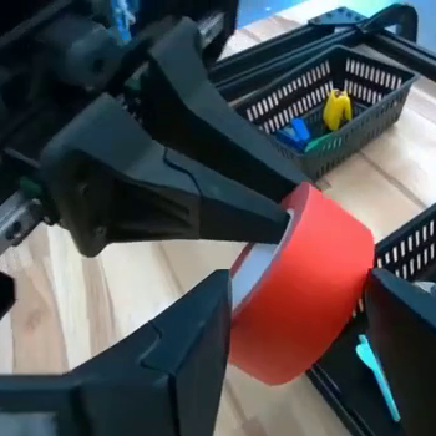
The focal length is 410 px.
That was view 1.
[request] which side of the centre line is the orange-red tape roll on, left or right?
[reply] Right.
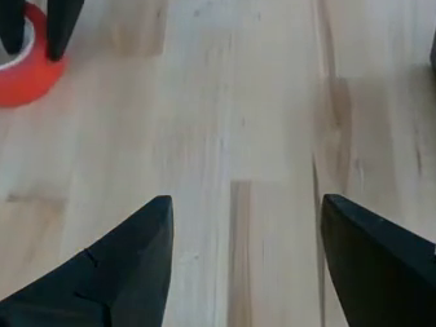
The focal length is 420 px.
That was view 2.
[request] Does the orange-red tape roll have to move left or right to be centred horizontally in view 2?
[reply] Right.
